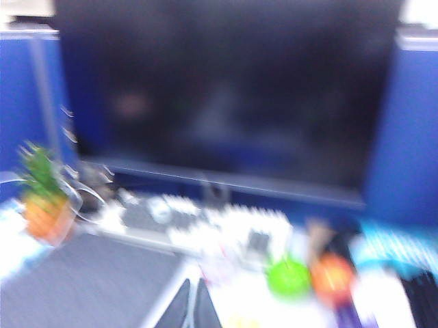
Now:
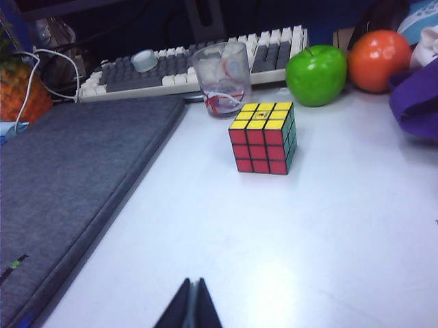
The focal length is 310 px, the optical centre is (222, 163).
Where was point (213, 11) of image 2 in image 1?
[223, 190]
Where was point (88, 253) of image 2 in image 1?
out of view
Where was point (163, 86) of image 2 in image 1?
[172, 244]
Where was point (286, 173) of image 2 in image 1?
out of view
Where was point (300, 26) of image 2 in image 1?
[285, 221]
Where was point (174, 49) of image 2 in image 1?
[188, 208]
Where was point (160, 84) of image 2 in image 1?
[170, 241]
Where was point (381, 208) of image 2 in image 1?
out of view
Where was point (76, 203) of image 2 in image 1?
out of view
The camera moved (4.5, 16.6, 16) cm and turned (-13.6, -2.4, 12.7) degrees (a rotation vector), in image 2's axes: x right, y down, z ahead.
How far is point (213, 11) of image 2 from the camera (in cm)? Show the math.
Match in image 1: (223, 190)
Lens distortion: small
Without the rotation = (223, 190) rotated by (13.6, 2.4, -12.7) degrees = (234, 114)
Shift in y = 114 − 11 = 103 px
Pixels from centre = 114 − 163 = -49 px
Depth = (focal length × move down − pixels from centre × move ahead) / shift = (310 × 16.6 − (-49) × 16) / 103 = (5146 − (-784)) / 103 = 5930 / 103 = 57.6 cm
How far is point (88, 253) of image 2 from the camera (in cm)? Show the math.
Match in image 1: out of view, so can't triangulate
Depth by eye ≈ 30.4 cm
